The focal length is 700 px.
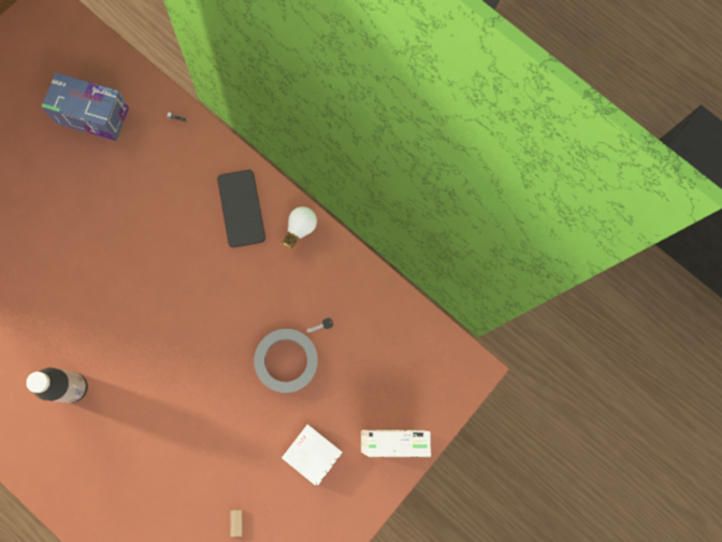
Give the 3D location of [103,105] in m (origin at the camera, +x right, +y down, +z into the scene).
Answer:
(-0.466, -0.298, 1.267)

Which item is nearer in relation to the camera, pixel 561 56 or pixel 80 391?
pixel 80 391

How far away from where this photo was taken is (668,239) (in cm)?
227.4

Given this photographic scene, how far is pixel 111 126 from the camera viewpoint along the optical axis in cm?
128.8

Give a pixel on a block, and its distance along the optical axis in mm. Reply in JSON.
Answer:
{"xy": [235, 523], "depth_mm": 1192}

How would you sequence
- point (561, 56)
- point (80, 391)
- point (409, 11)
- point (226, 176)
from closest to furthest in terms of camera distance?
point (409, 11), point (80, 391), point (226, 176), point (561, 56)

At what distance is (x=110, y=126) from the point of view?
128.3 centimetres

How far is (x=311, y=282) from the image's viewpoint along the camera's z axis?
1299mm

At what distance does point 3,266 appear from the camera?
49.96 inches

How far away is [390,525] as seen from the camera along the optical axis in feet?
6.946

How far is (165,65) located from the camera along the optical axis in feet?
7.829

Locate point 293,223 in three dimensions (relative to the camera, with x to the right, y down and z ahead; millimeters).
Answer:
(-122, -87, 1275)

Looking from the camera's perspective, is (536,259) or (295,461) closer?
(295,461)

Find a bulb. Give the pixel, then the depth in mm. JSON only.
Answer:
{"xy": [299, 226], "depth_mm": 1273}

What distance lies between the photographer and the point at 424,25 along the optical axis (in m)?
1.055

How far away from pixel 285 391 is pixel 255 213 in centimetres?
33.5

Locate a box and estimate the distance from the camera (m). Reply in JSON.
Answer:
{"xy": [395, 443], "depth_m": 1.077}

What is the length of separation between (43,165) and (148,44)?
4.049ft

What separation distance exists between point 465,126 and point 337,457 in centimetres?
60.9

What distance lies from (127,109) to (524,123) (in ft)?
2.456
